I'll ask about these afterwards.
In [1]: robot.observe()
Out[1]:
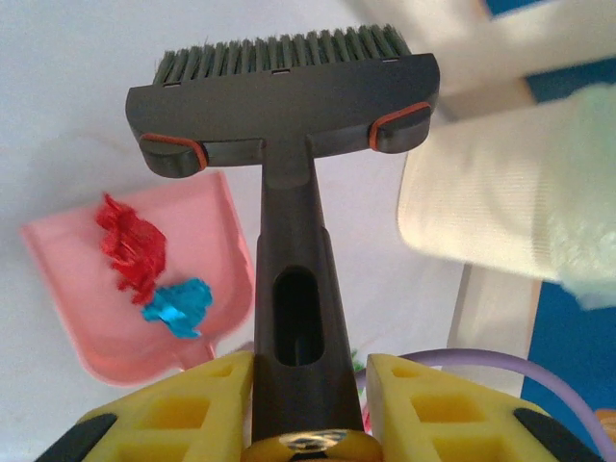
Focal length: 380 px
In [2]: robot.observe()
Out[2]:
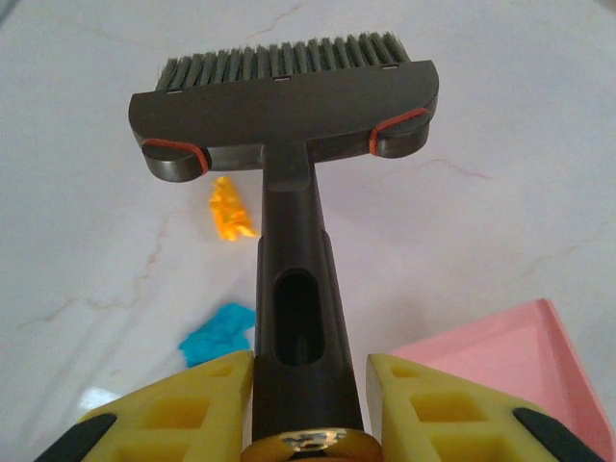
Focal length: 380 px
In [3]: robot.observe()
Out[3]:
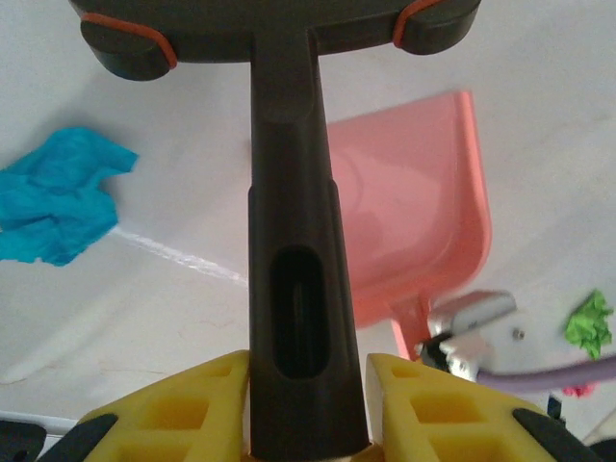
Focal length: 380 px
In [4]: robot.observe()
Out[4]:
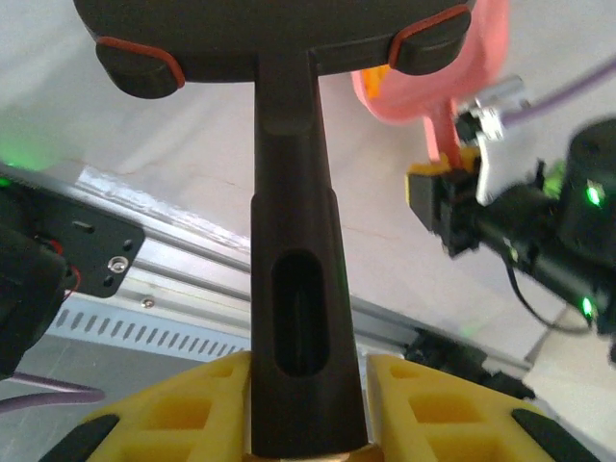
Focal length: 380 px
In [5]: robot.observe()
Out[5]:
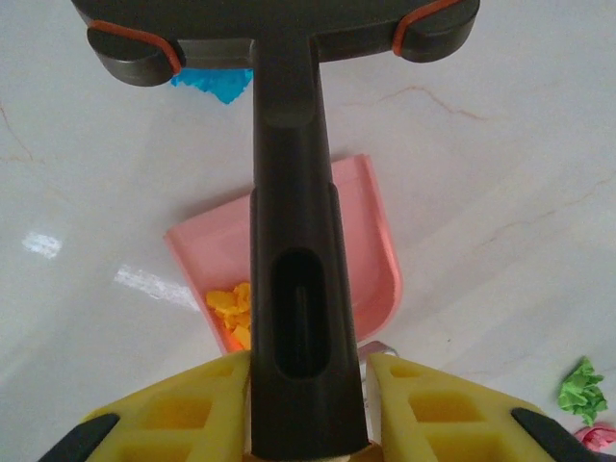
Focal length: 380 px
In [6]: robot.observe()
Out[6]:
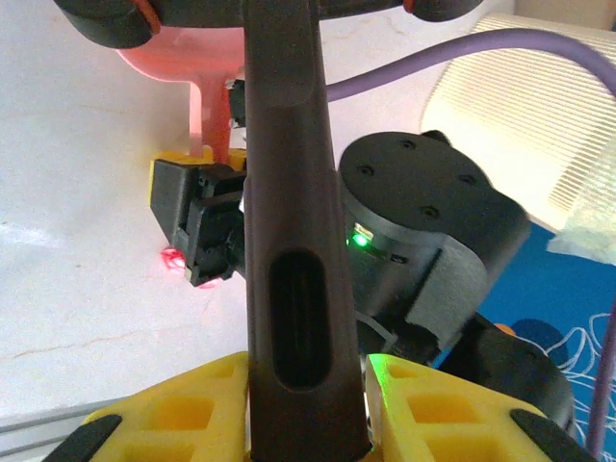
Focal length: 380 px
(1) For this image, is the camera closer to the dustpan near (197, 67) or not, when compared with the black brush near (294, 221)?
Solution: No.
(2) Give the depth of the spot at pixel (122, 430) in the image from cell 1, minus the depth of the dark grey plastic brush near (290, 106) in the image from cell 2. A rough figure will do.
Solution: -0.09 m.
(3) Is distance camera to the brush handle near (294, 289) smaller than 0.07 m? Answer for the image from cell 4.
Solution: No.
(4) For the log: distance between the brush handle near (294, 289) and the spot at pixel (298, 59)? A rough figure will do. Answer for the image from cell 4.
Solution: 0.07 m.
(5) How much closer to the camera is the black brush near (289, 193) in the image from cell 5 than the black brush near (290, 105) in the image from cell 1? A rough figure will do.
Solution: 0.06 m.
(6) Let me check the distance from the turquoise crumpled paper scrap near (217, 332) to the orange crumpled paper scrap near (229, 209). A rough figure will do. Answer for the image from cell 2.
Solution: 0.11 m.
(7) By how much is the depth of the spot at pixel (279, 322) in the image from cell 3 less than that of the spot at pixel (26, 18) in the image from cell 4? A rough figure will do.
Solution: 0.14 m.
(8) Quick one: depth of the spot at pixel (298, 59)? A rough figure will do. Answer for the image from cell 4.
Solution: 0.11 m.
